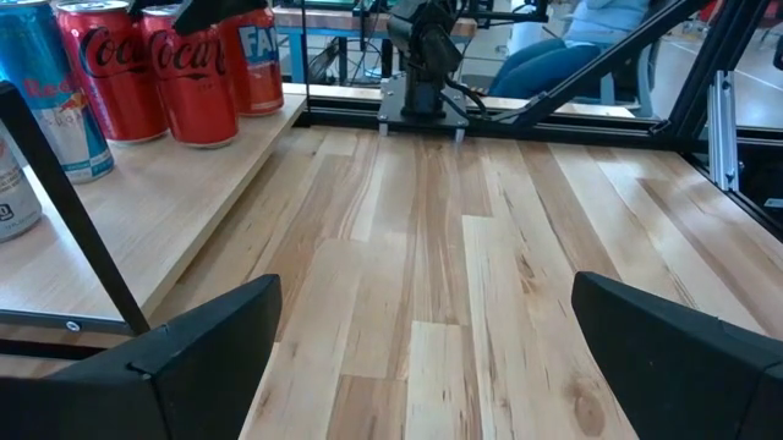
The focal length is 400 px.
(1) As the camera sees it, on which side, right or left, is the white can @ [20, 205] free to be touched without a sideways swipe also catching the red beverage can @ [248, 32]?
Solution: left
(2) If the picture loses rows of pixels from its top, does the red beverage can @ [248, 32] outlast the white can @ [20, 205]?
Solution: no
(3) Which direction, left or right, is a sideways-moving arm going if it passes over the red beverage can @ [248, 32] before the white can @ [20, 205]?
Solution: left
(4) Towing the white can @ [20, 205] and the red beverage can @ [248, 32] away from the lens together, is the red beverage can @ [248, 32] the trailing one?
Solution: no
